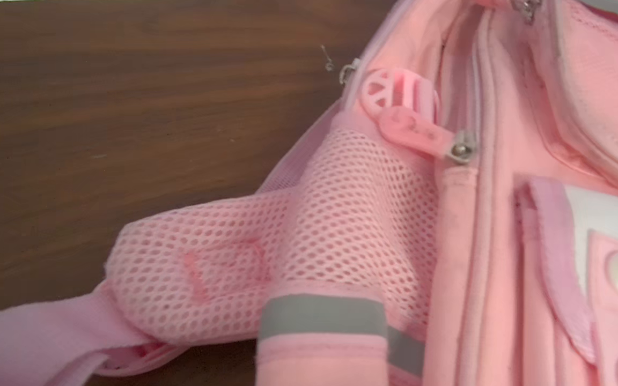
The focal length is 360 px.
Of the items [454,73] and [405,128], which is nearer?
[405,128]

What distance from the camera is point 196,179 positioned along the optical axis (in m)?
0.168

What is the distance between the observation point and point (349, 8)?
248mm

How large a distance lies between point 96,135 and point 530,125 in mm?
175

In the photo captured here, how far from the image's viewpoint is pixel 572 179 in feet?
0.385

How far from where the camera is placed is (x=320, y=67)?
0.217 m

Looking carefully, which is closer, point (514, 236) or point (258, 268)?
point (514, 236)

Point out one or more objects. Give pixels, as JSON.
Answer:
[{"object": "mesh side pocket", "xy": [341, 229]}]

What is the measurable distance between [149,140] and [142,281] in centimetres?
7.8

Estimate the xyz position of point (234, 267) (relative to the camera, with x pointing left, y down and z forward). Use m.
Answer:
(0.023, 0.023, 0.120)

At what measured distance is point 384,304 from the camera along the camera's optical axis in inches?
3.71

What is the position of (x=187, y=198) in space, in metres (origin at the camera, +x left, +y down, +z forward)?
(0.049, 0.004, 0.162)

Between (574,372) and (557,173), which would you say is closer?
(574,372)

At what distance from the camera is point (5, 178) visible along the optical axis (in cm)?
15.6

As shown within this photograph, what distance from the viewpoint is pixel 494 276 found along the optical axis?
92mm

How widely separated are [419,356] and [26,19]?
8.76 inches

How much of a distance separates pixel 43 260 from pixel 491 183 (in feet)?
0.515

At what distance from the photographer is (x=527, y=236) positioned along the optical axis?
9.7 centimetres
